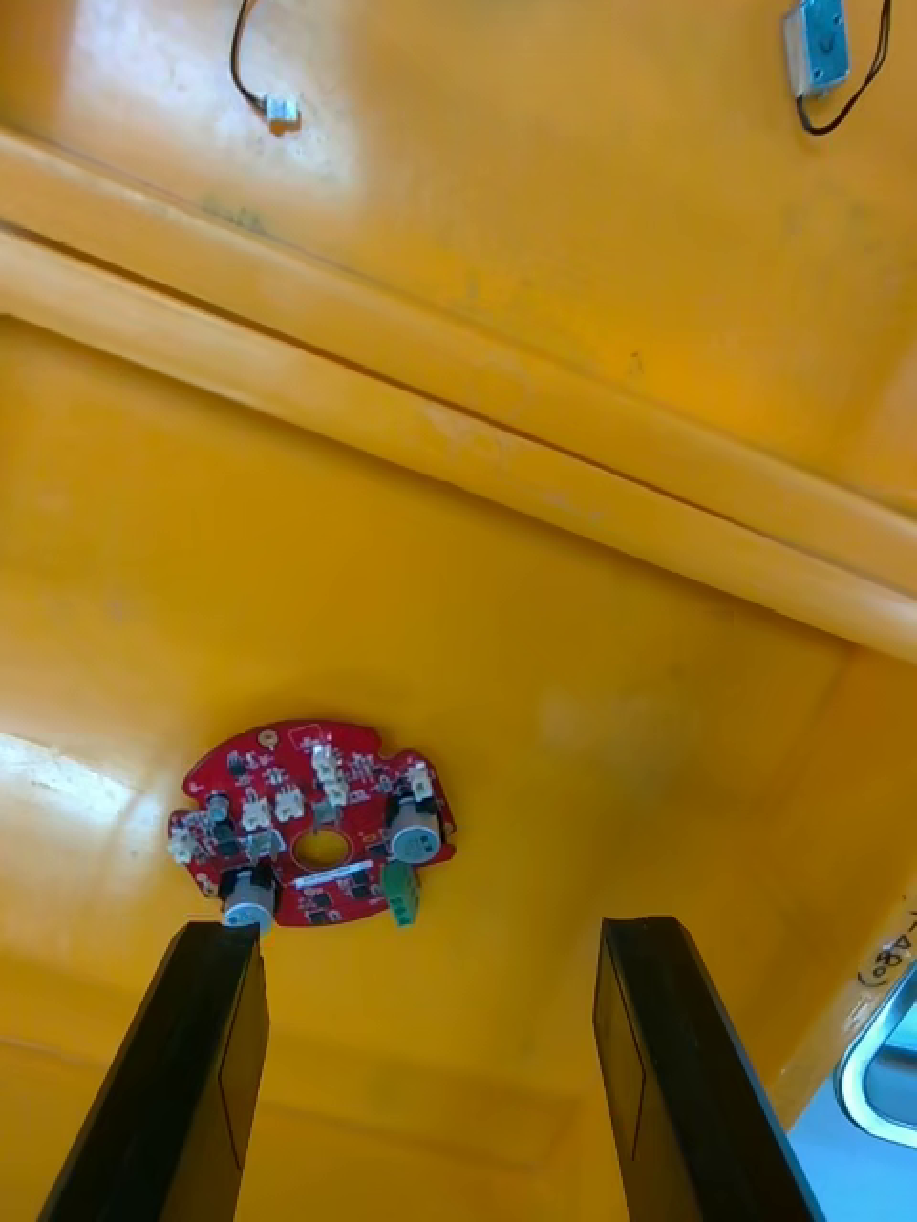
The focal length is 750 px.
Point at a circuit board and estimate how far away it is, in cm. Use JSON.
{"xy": [281, 795], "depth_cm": 24.0}
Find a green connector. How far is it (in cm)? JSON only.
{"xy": [400, 884], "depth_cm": 25.2}
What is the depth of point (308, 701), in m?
0.25
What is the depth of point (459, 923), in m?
0.28
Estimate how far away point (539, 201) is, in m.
0.20
